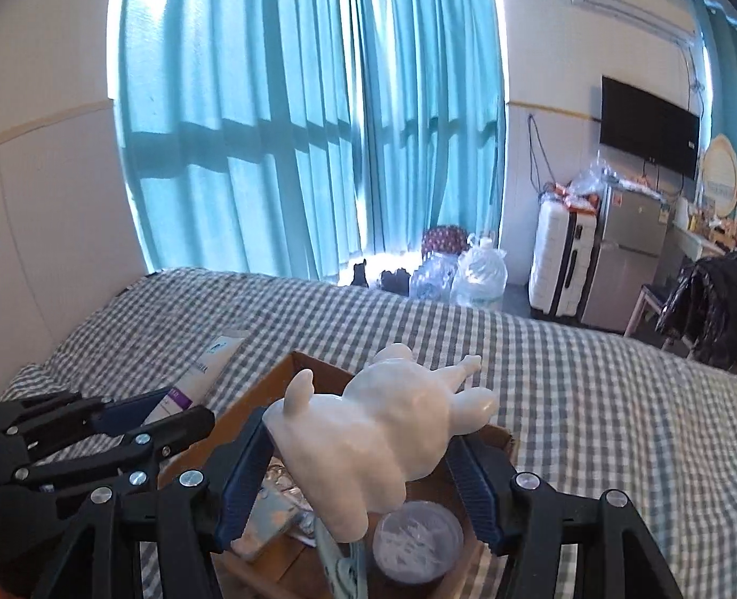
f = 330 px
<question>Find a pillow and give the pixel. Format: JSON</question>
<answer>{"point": null}</answer>
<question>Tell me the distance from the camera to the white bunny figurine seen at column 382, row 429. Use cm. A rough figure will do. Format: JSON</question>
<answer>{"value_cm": 9}</answer>
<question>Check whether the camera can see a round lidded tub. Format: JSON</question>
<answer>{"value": true}</answer>
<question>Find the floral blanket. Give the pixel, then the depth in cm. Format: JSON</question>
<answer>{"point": null, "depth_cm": null}</answer>
